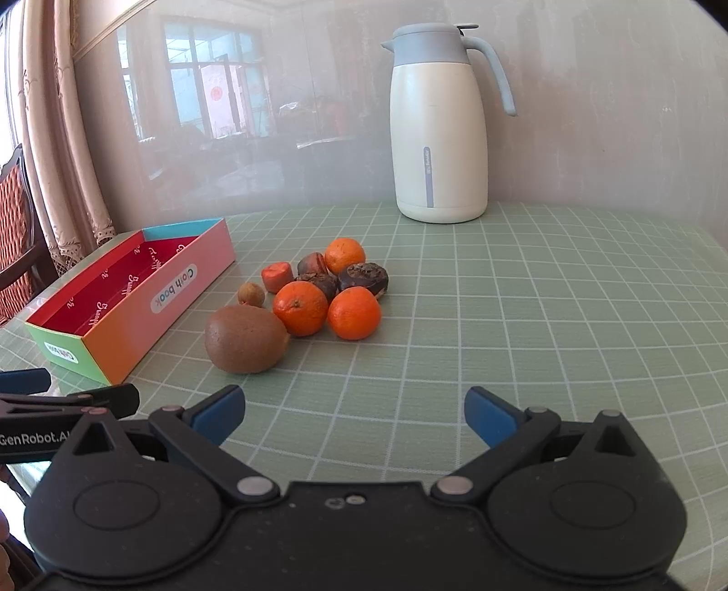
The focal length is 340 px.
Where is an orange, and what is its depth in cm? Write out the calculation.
Pixel: (354, 313)
Opposite edges: (335, 334), (373, 296)
Size in the image = sqrt((373 - 335)**2 + (334 - 296)**2) = 54 px
Actual size ~ 4.0 cm
Depth = focal length * actual size / size in the image = 340 * 4.0 / 54 = 25.2 cm
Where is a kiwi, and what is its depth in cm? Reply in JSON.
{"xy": [246, 339], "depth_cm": 22.1}
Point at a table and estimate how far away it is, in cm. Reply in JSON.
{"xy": [546, 318], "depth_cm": 24.6}
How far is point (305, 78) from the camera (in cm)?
46.3
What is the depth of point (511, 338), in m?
0.23
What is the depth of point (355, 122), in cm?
49.2
